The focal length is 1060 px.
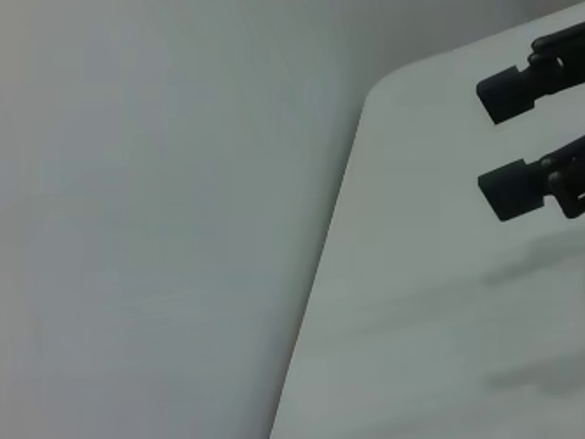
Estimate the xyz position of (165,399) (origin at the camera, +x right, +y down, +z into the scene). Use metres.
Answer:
(-0.055, 0.079, 0.465)

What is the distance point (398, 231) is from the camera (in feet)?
1.921

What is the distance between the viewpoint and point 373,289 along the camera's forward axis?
0.559m

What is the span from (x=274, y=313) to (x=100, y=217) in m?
0.136

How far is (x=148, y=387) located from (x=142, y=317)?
30 millimetres

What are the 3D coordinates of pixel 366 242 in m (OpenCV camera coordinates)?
(0.042, 0.013, 0.594)

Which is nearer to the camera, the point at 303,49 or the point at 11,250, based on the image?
the point at 11,250

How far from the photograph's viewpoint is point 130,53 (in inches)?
19.50

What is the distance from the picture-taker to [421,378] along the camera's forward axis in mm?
493

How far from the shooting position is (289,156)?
607mm

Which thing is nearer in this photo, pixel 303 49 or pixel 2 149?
pixel 2 149

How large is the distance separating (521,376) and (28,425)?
20.9 cm

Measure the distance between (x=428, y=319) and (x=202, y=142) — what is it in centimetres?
14.2

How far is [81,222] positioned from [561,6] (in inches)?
29.26

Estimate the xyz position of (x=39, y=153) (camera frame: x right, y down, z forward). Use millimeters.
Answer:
(-100, -26, 429)

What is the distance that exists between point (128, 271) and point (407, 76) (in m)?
0.310

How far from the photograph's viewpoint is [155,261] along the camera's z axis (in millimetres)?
479

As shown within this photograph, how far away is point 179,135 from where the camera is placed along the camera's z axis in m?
0.516

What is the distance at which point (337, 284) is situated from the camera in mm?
579

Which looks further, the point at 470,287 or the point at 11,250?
the point at 470,287

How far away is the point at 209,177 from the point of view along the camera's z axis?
0.531m
